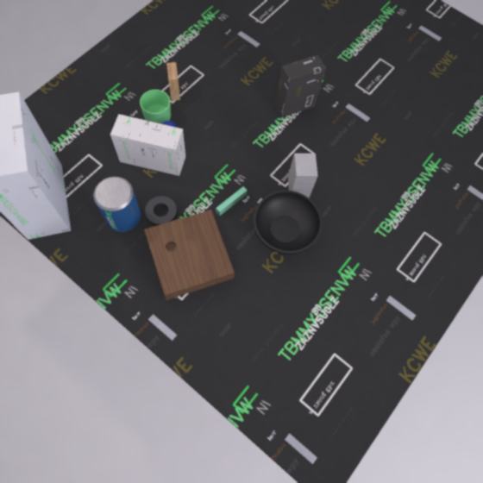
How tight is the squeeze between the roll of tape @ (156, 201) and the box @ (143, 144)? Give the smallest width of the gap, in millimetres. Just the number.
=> 66
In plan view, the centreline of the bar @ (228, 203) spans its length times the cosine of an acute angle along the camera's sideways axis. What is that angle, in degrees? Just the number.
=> 43
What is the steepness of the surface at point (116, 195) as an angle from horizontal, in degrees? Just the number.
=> 0
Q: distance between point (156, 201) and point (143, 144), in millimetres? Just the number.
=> 121
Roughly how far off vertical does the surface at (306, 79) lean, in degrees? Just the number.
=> 0
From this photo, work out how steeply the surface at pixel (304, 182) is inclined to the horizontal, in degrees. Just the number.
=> 90
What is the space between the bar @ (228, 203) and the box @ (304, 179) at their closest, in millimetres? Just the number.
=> 95
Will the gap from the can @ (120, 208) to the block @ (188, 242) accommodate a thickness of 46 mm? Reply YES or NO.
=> NO
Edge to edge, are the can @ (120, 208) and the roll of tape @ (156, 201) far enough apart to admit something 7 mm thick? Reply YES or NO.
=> YES
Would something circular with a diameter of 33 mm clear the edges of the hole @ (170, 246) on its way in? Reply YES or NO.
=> NO
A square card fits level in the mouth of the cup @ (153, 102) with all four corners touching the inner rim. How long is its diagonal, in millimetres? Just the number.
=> 63
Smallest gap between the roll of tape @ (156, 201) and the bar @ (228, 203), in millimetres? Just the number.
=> 84
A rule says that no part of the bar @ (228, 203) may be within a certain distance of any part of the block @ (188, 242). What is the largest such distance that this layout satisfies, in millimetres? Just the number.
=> 16
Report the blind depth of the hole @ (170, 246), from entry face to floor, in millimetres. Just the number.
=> 12
